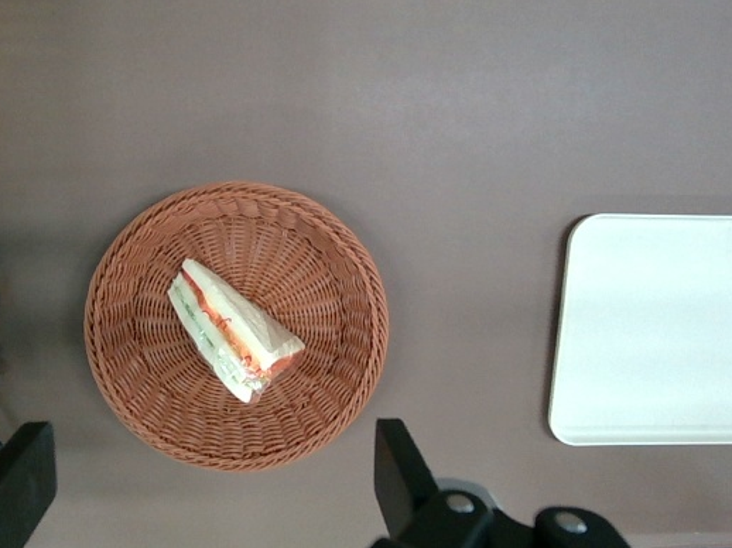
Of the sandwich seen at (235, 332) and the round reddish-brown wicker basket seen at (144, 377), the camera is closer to the sandwich.
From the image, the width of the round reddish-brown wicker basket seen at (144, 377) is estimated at 29.5 centimeters.
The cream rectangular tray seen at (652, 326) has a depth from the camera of 60.7 centimeters.
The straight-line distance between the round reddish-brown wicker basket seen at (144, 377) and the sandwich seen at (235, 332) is 14.9 centimeters.
